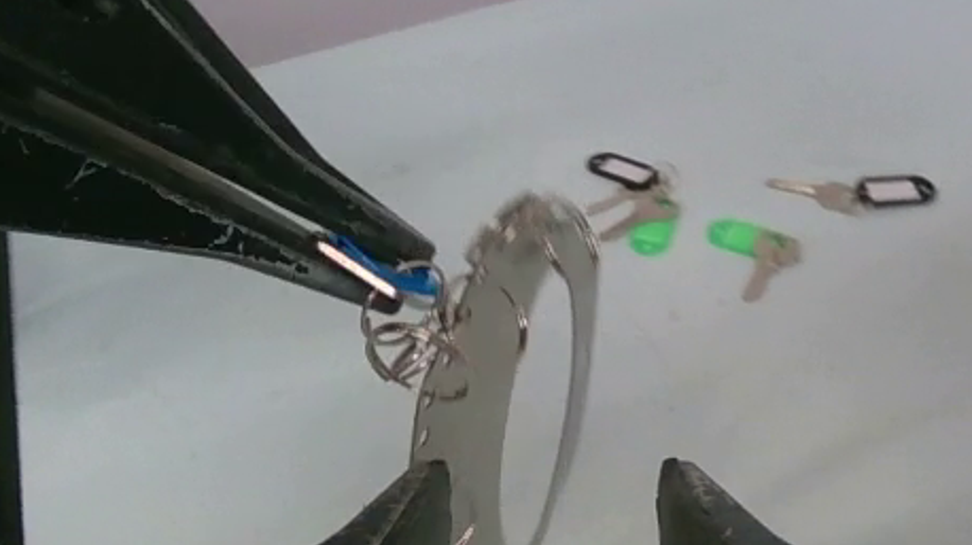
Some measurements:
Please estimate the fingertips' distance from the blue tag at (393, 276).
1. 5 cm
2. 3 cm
1
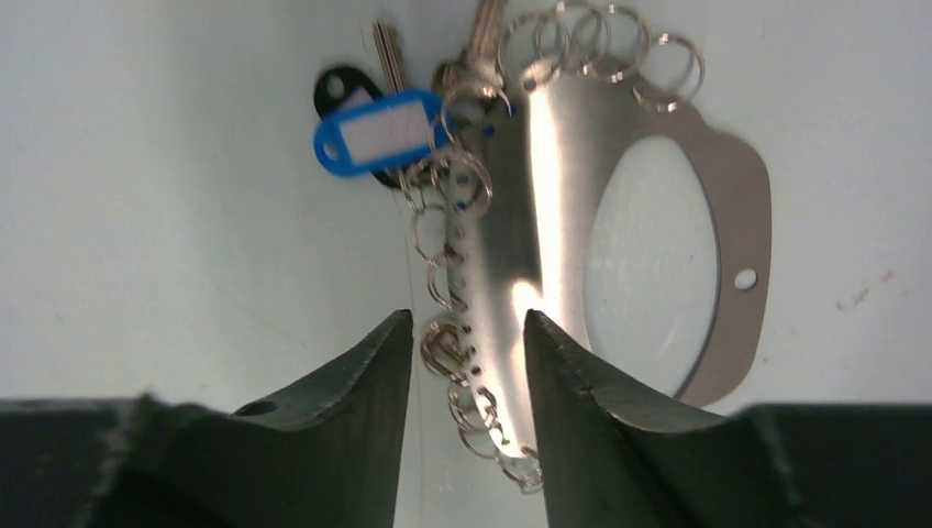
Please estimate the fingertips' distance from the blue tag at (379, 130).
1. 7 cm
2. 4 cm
1
